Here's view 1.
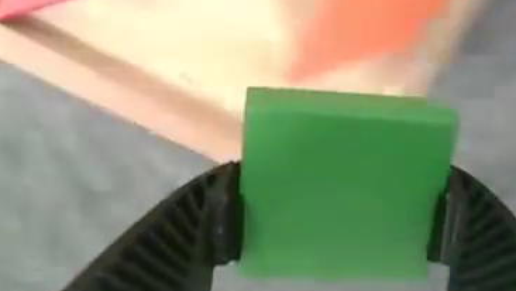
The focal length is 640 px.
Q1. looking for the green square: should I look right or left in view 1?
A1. right

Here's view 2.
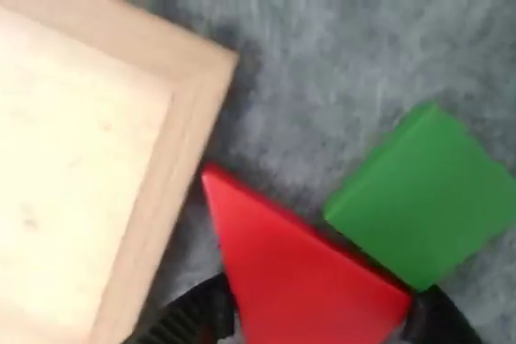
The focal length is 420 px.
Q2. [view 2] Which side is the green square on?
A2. right

